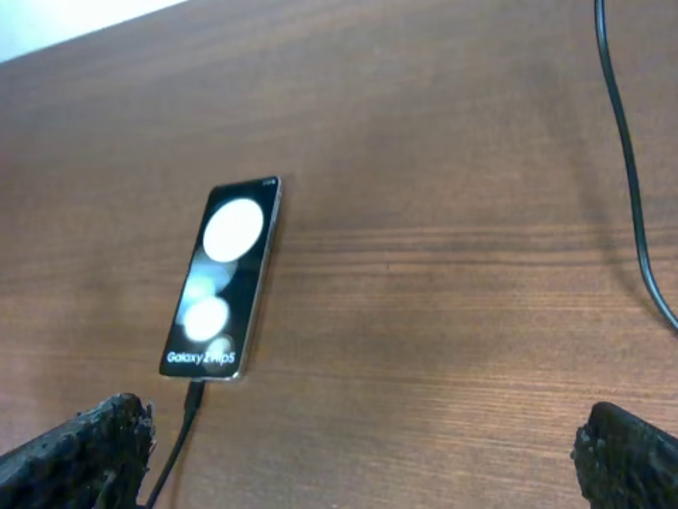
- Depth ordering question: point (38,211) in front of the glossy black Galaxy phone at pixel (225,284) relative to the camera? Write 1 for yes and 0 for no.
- 0
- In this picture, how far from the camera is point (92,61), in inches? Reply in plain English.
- The depth of point (92,61) is 25.6 in.
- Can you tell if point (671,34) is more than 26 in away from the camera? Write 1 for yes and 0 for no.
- 0
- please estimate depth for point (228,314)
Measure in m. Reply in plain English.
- Along the camera's viewing axis, point (228,314) is 0.336 m out.
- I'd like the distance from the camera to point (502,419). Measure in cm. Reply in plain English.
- Measured from the camera, point (502,419) is 23.5 cm away.
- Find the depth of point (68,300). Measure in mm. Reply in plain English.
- The estimated depth of point (68,300) from the camera is 429 mm.
